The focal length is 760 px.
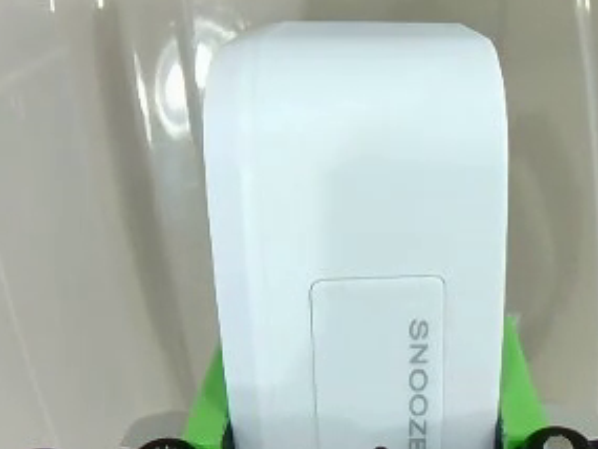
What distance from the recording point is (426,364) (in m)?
0.12

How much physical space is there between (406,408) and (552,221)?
126mm

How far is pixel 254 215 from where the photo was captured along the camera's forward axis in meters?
0.11

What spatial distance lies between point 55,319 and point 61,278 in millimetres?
17

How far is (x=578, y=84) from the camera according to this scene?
8.24 inches

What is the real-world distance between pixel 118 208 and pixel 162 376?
0.06m

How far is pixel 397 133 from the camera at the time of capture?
0.11 m

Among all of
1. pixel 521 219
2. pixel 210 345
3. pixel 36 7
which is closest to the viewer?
pixel 36 7

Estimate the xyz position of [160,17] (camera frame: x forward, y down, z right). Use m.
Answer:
(0.213, -0.059, -0.040)

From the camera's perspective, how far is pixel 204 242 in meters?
0.24

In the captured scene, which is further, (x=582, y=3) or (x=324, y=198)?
(x=582, y=3)

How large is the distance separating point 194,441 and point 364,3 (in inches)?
5.41

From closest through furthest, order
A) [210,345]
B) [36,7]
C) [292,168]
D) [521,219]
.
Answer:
[292,168]
[36,7]
[521,219]
[210,345]

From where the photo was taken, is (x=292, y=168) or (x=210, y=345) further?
(x=210, y=345)

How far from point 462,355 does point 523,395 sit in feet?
0.06

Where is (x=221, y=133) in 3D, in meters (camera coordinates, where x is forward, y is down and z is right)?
(0.108, -0.013, -0.011)

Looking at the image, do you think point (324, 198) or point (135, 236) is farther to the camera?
point (135, 236)

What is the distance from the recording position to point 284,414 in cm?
11.9

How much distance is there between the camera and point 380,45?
10.7cm

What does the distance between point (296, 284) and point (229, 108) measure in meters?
0.03

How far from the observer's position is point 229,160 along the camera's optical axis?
10.8 cm

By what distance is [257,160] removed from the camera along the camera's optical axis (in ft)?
0.35

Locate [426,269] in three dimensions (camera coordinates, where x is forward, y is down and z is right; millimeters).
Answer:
(111, 7, 19)
